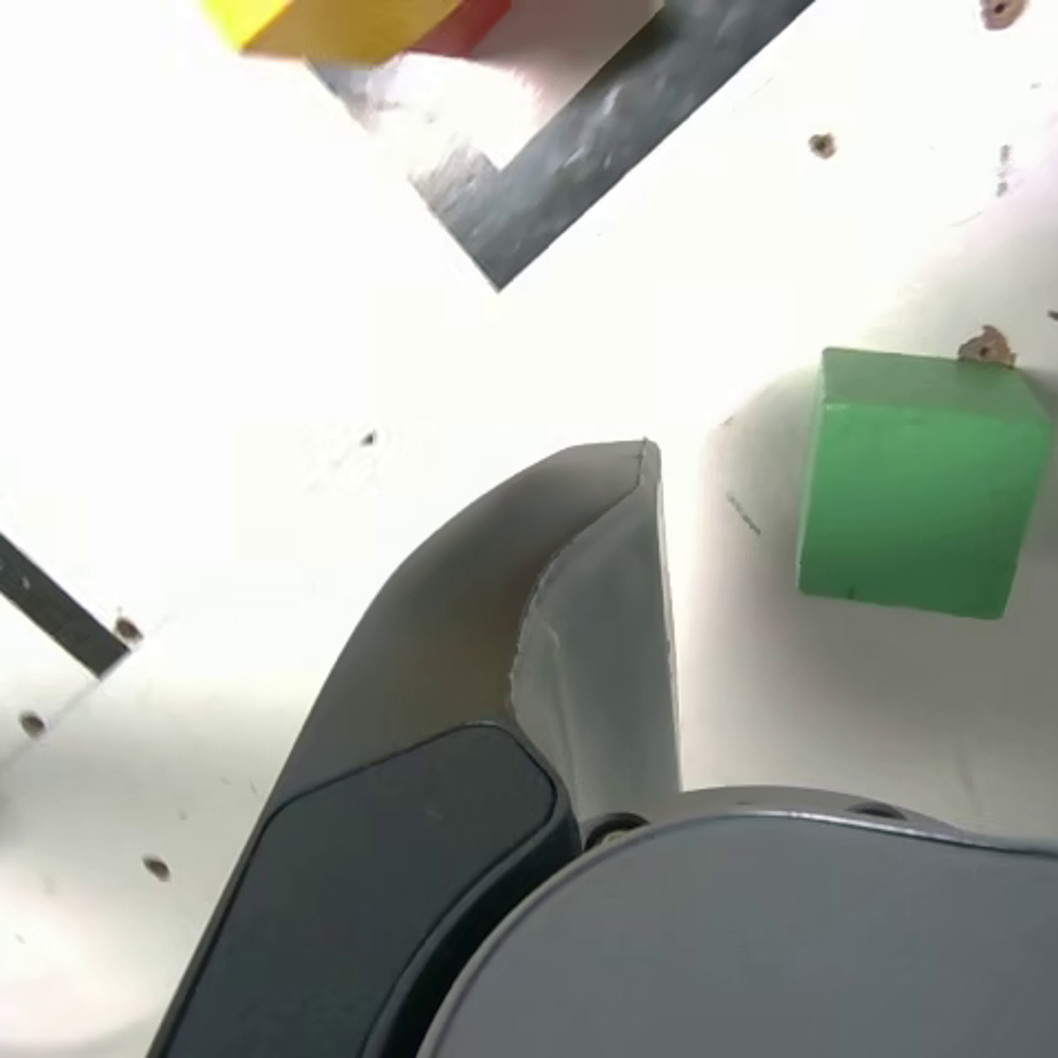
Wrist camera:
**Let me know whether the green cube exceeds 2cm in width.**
Yes.

